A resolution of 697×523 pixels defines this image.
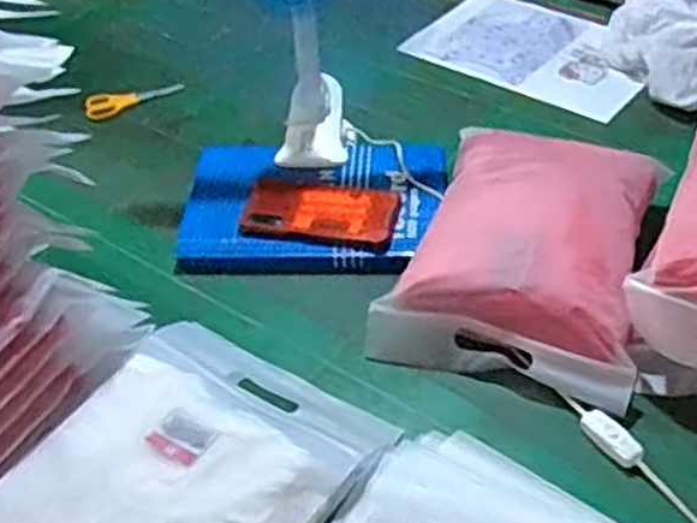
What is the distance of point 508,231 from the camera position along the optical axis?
828 millimetres

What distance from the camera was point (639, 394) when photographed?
0.77 metres

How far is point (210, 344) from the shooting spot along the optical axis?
0.84 metres

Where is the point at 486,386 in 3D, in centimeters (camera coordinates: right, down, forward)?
(12.6, 11.4, 79.4)

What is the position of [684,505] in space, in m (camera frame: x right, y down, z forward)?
(0.270, 0.195, 0.691)

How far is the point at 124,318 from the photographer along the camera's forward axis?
80.0 centimetres

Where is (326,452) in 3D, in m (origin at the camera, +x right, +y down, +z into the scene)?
(-0.017, 0.157, 0.722)

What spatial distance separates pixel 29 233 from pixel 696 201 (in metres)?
0.59

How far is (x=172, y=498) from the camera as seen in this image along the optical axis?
0.69 meters

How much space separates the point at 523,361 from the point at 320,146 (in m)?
0.37

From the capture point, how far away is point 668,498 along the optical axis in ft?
2.28

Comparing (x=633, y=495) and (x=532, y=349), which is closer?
(x=633, y=495)

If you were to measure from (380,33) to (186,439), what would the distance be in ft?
2.40

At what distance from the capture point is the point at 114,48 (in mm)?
1422

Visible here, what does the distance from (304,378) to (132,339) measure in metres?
0.16

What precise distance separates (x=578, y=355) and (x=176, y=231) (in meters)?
0.47

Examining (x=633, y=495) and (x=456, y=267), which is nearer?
(x=633, y=495)

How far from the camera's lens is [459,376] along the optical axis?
804 mm

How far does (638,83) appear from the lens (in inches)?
45.41

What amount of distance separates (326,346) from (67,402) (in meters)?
0.24
